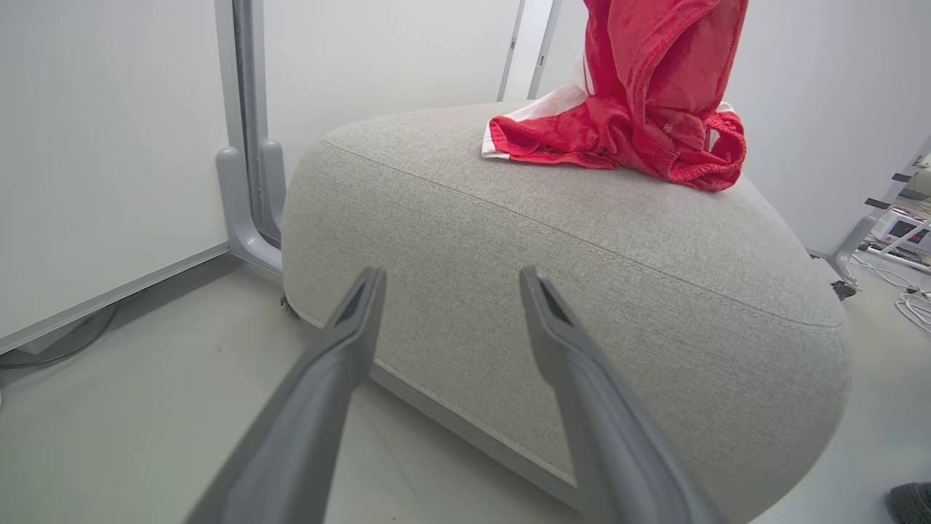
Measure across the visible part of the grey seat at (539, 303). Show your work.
Real span: about 50.9 cm
Endpoints: (283, 224), (846, 398)
Apparent span = sqrt((846 - 283)^2 + (398 - 224)^2) = 589 px
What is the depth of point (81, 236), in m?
0.413
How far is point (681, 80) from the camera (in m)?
0.297
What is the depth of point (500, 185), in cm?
30.6
